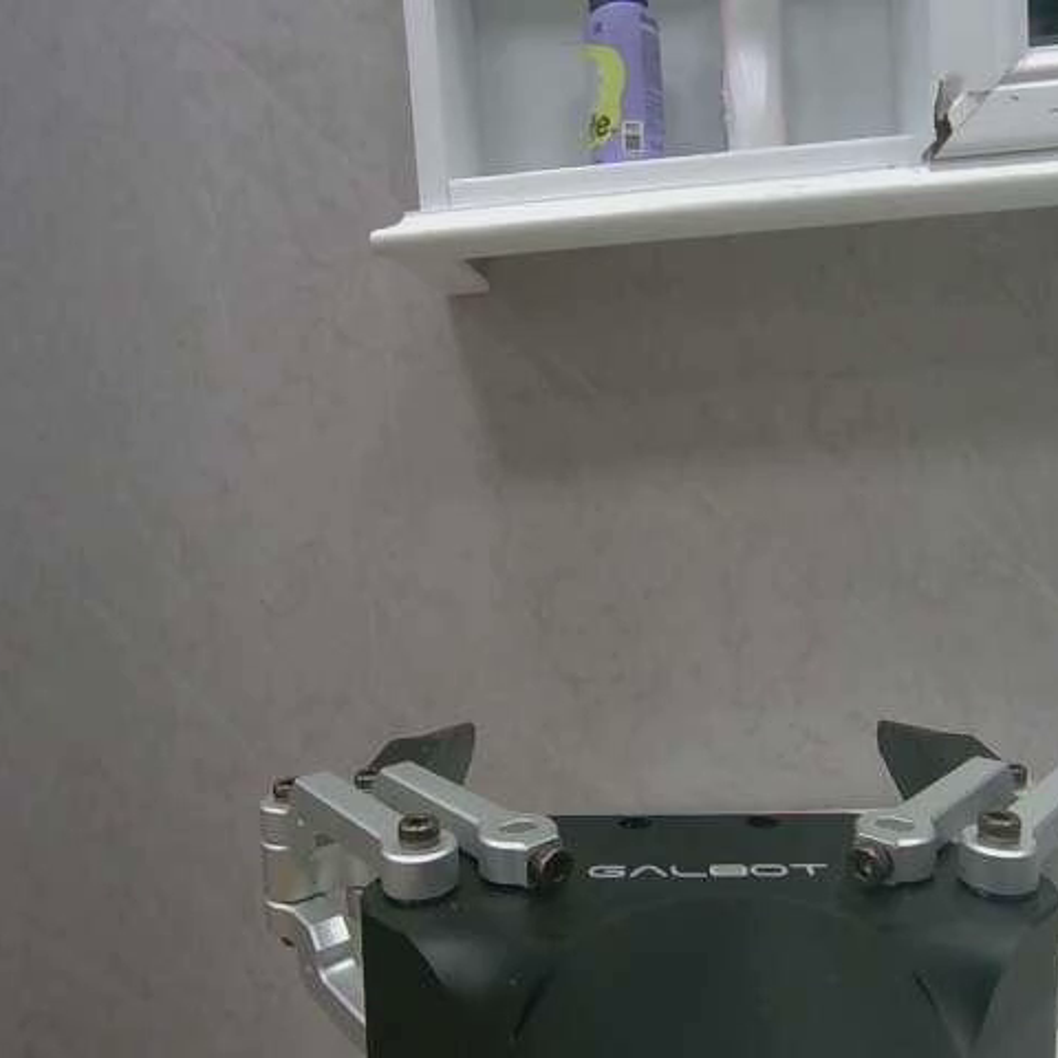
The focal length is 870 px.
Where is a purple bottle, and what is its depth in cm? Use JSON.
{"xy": [622, 31], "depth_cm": 48.3}
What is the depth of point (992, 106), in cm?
43.4
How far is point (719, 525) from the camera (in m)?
0.582
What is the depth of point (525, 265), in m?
0.578
